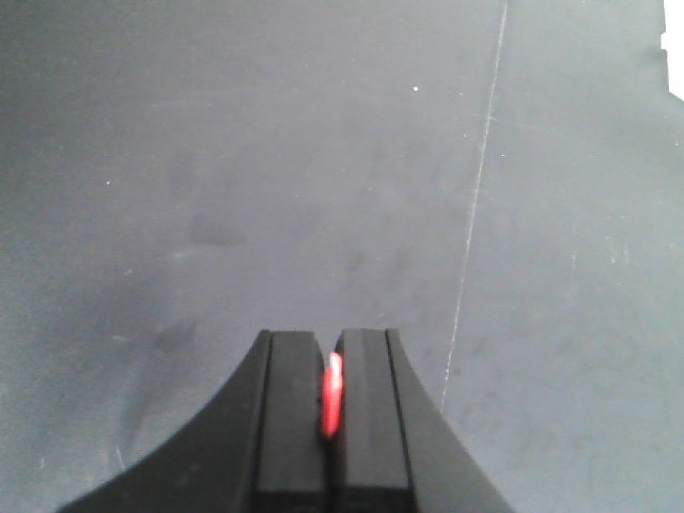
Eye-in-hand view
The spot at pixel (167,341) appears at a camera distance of 19.7 cm.
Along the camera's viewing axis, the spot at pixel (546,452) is 24.5 cm out.
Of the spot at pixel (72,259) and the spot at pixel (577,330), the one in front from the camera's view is the spot at pixel (72,259).
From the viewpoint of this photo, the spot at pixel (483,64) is 33.1 cm away.
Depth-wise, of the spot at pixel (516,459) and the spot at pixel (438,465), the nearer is the spot at pixel (438,465).
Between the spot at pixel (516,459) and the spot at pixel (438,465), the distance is 19.2 cm.
